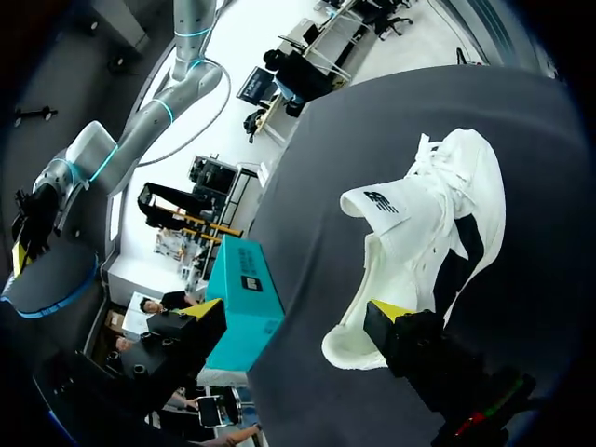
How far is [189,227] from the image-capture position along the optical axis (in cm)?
243.8

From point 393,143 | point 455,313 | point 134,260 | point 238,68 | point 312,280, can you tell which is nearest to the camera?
point 455,313

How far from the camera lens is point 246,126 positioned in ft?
8.540

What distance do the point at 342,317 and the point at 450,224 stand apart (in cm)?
23.4

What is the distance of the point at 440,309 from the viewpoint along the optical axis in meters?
0.121

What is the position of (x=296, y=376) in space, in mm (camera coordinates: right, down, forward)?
(0, 306, 321)

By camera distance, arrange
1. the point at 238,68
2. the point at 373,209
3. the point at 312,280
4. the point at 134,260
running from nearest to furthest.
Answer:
the point at 373,209
the point at 312,280
the point at 238,68
the point at 134,260

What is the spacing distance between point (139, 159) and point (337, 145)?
1.610 feet

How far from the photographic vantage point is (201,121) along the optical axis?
2399mm

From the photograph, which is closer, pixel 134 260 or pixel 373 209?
pixel 373 209

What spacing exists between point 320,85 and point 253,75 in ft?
4.180

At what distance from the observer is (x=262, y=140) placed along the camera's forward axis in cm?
283.2

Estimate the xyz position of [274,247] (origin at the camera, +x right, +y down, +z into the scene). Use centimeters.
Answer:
(-6.9, 5.9, 60.9)

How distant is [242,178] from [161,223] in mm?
1465

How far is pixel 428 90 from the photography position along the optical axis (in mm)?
236

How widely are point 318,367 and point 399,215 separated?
0.313 meters

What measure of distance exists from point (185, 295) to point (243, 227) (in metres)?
1.601

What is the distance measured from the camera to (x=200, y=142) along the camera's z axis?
253.5 cm

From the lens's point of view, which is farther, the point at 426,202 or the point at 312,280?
the point at 312,280

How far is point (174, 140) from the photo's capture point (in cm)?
236.9

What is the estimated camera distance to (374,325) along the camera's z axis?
0.091 metres

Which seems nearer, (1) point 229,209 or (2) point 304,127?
(2) point 304,127

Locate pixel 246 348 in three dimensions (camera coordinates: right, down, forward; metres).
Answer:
(-0.133, 0.320, 0.441)
